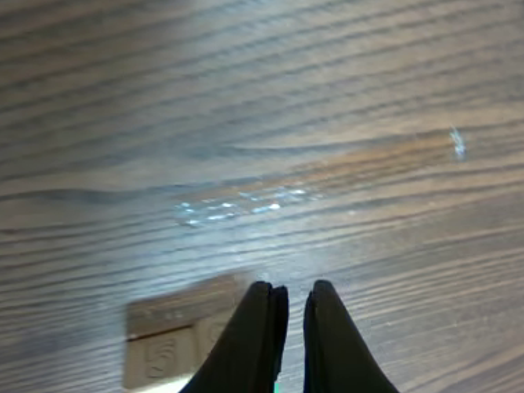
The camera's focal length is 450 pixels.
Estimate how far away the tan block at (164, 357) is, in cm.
19.7
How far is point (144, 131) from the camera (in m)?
0.167
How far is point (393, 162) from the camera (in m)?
0.199
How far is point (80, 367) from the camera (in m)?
0.200
